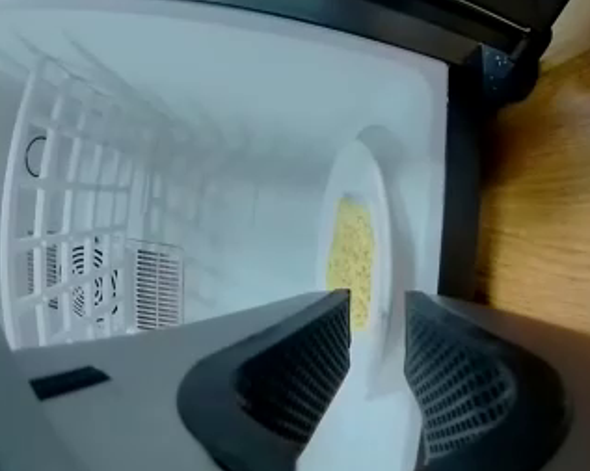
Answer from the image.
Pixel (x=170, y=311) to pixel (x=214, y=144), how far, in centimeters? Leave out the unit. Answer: 18.5
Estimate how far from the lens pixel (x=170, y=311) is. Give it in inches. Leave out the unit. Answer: 12.5
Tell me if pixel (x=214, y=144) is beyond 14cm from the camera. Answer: yep
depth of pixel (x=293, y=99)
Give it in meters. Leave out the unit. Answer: 0.155
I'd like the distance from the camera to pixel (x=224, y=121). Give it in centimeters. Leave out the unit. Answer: 21.6
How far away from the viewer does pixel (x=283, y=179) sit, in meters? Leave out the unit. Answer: 0.304
